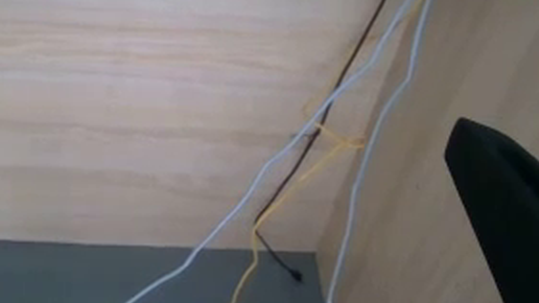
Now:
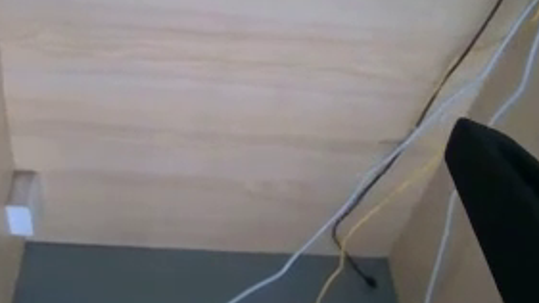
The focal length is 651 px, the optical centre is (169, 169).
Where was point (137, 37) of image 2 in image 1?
[31, 31]
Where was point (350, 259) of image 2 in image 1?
[272, 253]
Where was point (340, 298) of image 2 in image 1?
[260, 292]
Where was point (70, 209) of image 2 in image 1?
out of view
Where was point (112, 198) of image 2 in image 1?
[30, 193]
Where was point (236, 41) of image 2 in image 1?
[131, 34]
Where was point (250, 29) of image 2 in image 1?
[142, 22]
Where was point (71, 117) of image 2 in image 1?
out of view
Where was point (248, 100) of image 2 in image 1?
[151, 93]
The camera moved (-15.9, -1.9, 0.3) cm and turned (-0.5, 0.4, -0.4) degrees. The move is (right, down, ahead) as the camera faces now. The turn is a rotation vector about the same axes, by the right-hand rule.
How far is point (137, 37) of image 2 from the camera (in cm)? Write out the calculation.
Same point in image 1: (31, 31)
Lens distortion: small
With the camera's turn undone = (31, 31) rotated by (0.5, -0.4, 0.4) degrees = (27, 24)
Shift in x = 27 - 137 = -110 px
Pixels from centre = 27 - 169 = -142 px
Depth = (focal length * move right - pixels from centre * move ahead) / shift = (651 * (-15.9) - (-142) * 0.3) / (-110) = (-10350.9 - (-42.6)) / (-110) = -10308.3 / (-110) = 93.7 cm
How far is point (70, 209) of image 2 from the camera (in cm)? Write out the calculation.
Same point in image 1: out of view, so can't triangulate
Depth ~ 119.9 cm
